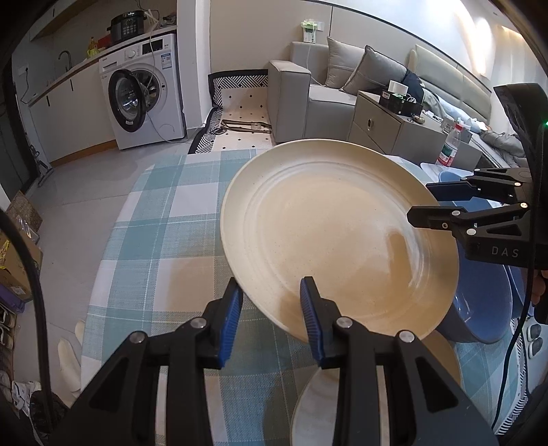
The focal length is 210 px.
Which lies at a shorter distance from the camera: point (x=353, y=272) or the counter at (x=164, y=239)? The closer one is point (x=353, y=272).
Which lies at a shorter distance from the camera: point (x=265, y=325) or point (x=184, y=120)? The closer one is point (x=265, y=325).
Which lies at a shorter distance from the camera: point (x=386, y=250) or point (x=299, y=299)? The closer one is point (x=299, y=299).
